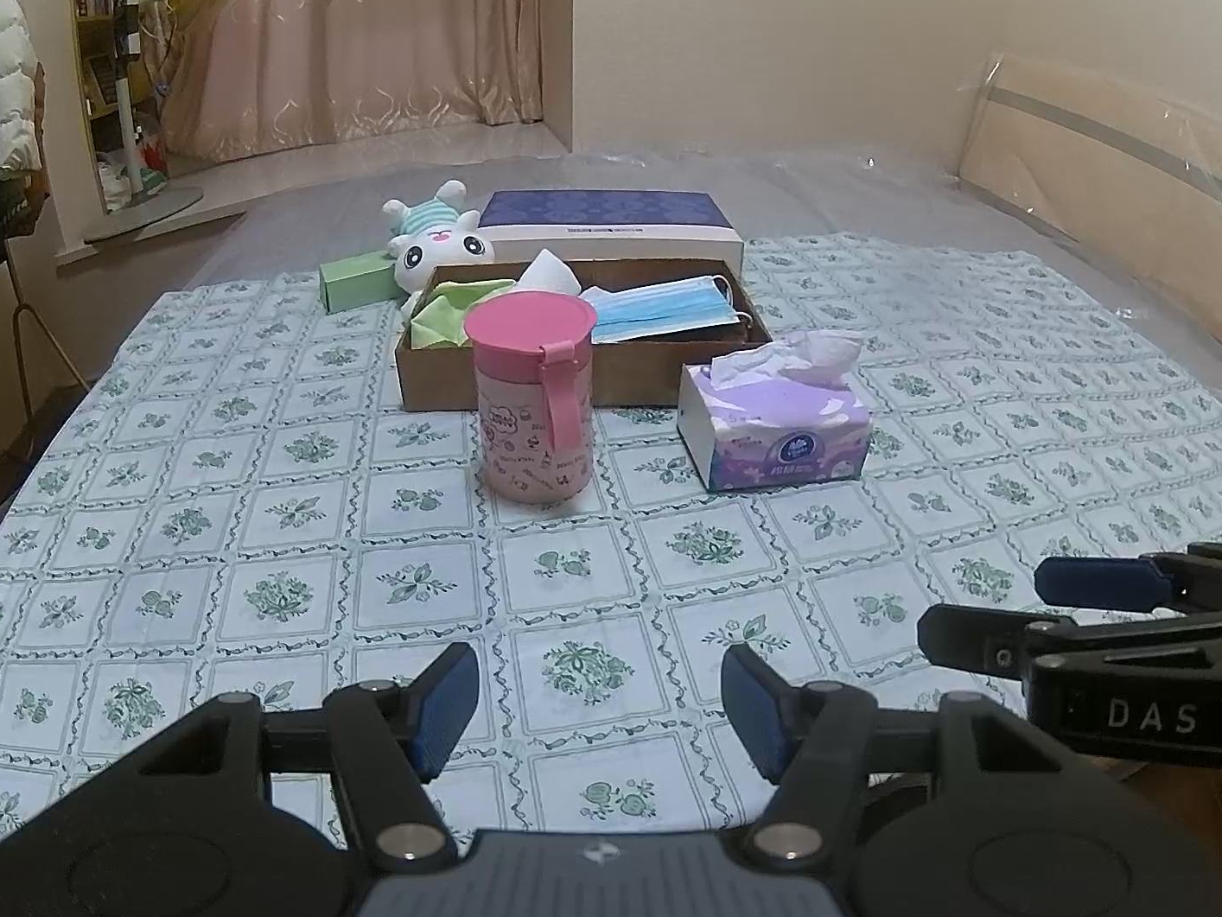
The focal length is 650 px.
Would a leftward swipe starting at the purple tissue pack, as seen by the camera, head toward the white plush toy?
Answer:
Yes.
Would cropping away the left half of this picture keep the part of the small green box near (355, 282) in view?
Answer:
No.
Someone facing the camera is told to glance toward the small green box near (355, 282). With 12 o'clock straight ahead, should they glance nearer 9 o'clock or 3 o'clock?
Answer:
3 o'clock.
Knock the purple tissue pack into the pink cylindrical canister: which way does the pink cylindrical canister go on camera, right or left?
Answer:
Left.
